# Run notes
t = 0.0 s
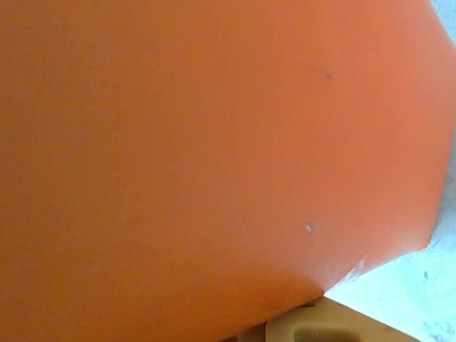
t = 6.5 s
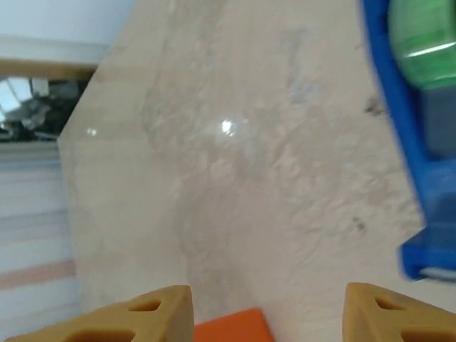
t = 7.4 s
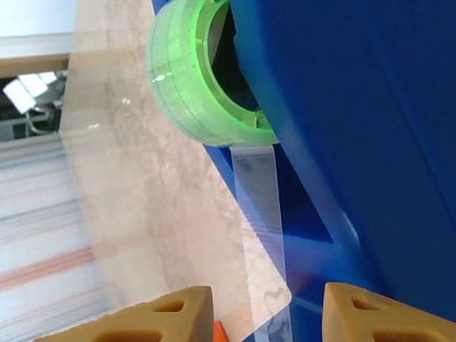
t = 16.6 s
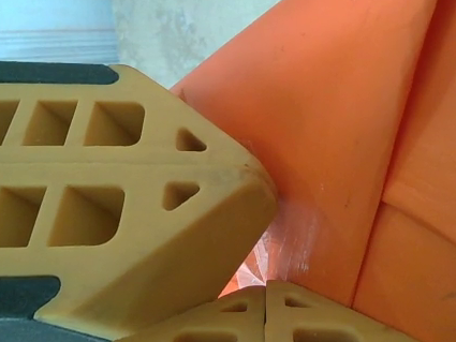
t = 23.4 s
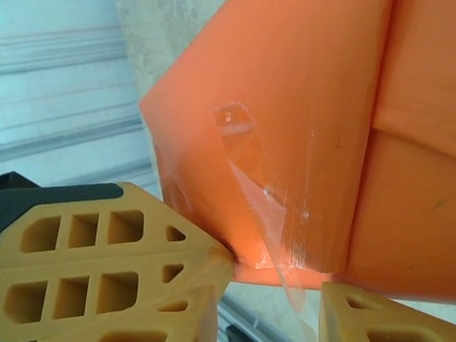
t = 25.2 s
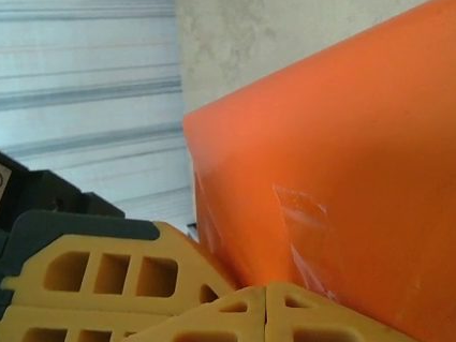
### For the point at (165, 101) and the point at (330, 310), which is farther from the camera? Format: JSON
{"value": "point at (165, 101)"}

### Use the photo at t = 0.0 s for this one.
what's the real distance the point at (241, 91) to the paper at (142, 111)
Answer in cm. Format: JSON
{"value_cm": 1.4}

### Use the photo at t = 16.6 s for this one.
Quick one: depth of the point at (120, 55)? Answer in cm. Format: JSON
{"value_cm": 61.4}

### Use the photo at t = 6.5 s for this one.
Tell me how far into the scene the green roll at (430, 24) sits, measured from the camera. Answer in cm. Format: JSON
{"value_cm": 12.4}

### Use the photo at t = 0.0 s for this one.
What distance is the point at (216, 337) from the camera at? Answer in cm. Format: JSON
{"value_cm": 6.9}

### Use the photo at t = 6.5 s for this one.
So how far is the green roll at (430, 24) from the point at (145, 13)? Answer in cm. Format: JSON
{"value_cm": 43.0}

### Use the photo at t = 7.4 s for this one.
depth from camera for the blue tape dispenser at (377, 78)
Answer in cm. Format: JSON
{"value_cm": 8.4}

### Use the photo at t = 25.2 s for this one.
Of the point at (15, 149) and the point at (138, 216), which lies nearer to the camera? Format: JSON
{"value": "point at (15, 149)"}

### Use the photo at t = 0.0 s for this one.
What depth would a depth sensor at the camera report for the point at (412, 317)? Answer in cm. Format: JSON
{"value_cm": 14.5}

